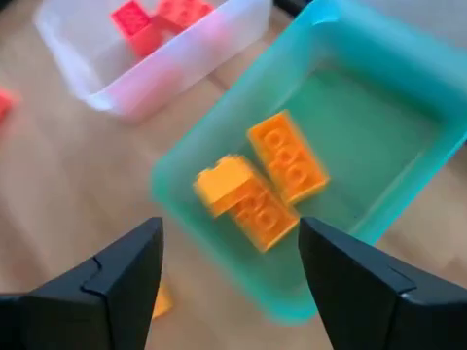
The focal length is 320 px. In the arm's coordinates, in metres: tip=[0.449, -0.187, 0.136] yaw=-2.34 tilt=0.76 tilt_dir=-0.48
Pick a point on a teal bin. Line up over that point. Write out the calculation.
Teal bin: at (432, 87)
Where the gripper would land: (267, 265)
Offset right in the picture ≈ 0.123 m
Offset up in the picture ≈ 0.113 m
Picture right, in the arm's axes = (cos(yaw), sin(yaw)) = (cos(-2.34), sin(-2.34)) = (-0.696, -0.718)
Picture up, in the arm's axes = (-sin(yaw), cos(yaw)) = (0.718, -0.696)
Move = offset right × picture right + offset up × picture up = 0.123 × (-0.696, -0.718) + 0.113 × (0.718, -0.696) = (-0.004, -0.167) m
Target = tip + move = (0.449, -0.187) + (-0.004, -0.167) = (0.445, -0.354) m
Length of the move = √((-0.004)² + (-0.167)²) = 0.167 m
Lined up before the move (within 0.02 m)? 0.167 ≥ 0.02, so no
